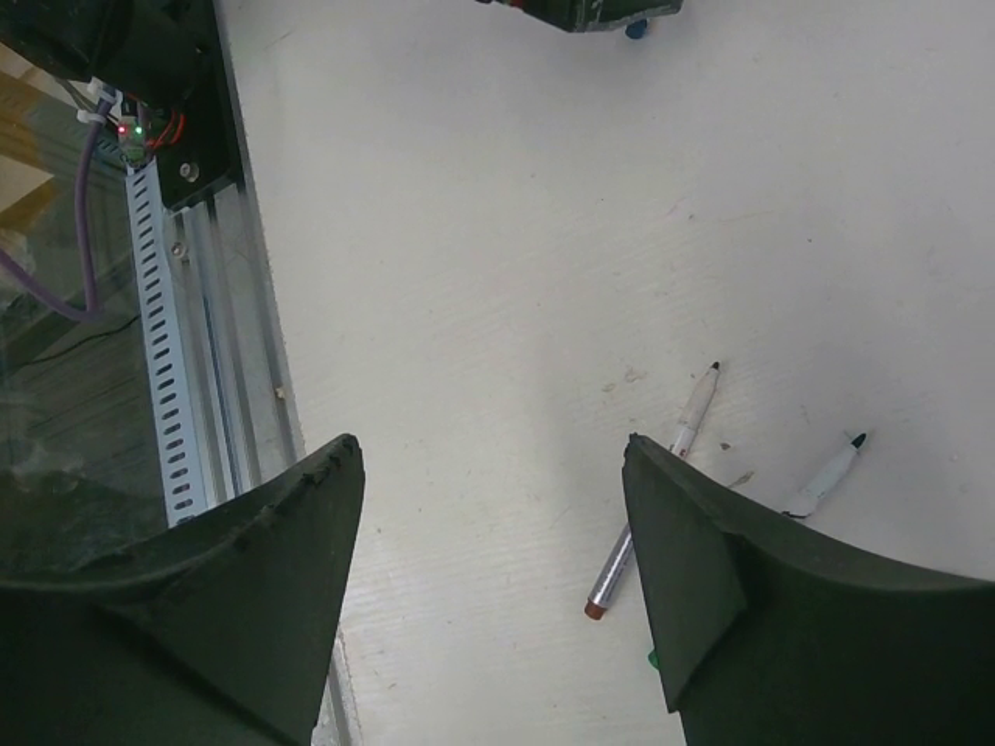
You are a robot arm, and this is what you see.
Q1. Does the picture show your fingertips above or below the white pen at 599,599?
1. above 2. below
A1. 1.

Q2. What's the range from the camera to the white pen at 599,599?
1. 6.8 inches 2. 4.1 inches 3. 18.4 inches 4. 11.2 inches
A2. 4.

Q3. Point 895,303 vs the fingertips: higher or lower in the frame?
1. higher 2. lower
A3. 1.

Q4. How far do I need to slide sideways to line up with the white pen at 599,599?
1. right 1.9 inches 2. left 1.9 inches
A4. 1.

